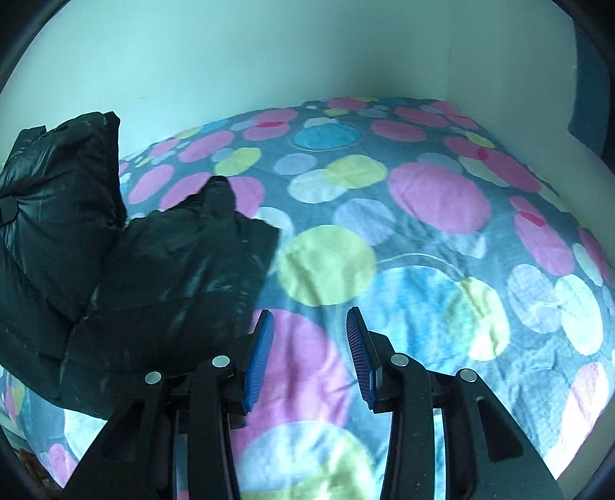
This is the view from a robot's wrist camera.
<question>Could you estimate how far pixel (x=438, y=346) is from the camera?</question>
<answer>16.1 centimeters.</answer>
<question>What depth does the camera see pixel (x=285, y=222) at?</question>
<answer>29.0 centimeters.</answer>
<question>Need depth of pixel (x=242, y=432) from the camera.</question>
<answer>13.7 centimeters.</answer>
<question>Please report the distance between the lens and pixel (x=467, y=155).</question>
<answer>37.9 centimeters.</answer>
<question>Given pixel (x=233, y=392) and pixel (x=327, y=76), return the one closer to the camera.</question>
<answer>Pixel (x=233, y=392).</answer>
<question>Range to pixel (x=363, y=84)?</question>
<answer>63.1 centimeters.</answer>
